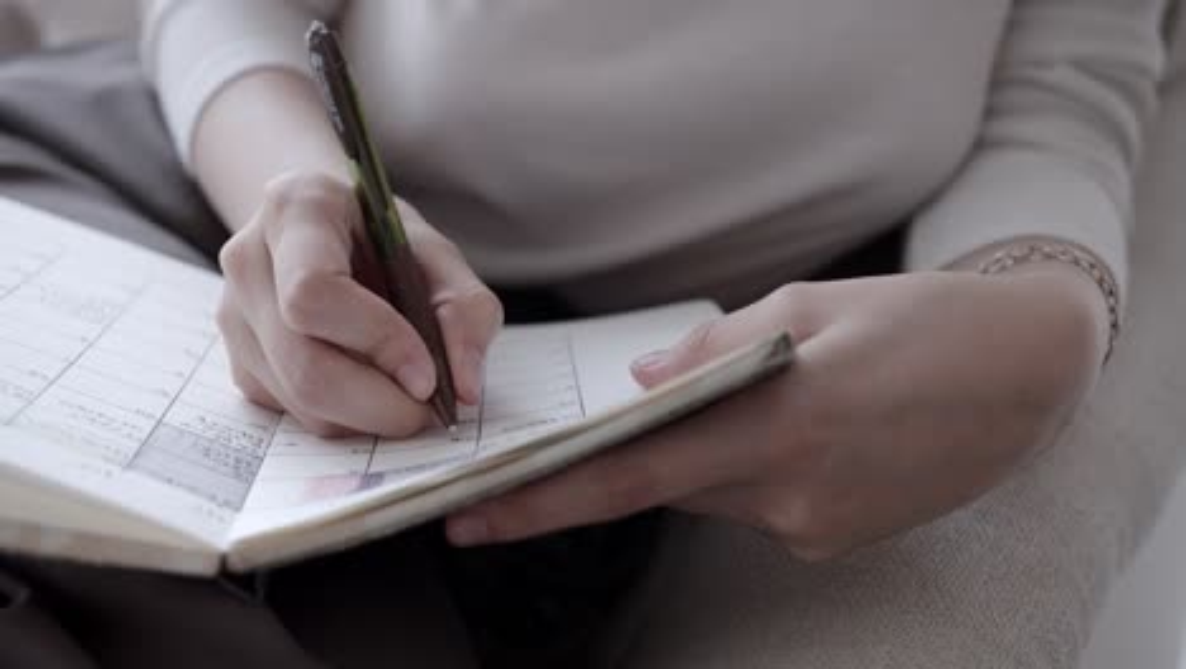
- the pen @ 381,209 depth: 0.533 metres
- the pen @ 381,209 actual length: 0.130 metres
